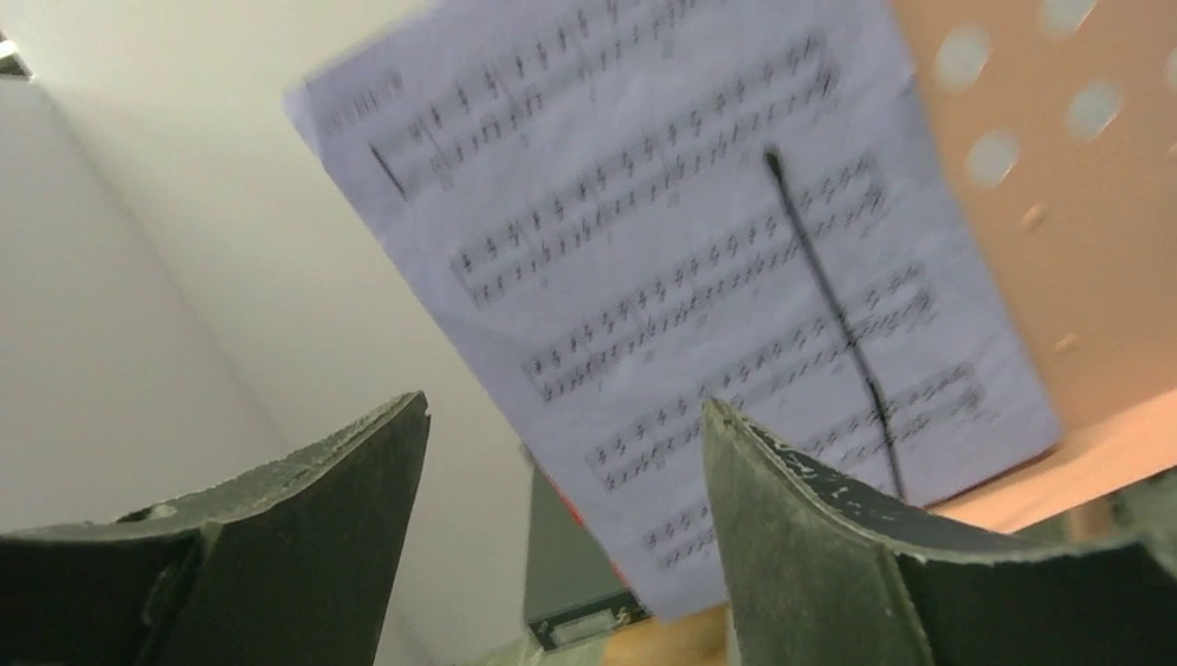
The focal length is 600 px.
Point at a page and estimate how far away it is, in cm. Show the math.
Position in the image: (542, 135)
Edge pixels: (464, 357), (931, 141)
Apparent size = sqrt((931 - 464)^2 + (357 - 141)^2) = 515 px
Real size ≈ 20.7 cm
Distance from the camera = focal length * real size / apparent size = 600 * 20.7 / 515 = 24.1 cm
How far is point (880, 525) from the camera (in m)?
0.071
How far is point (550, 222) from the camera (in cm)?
24.0
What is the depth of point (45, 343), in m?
0.519
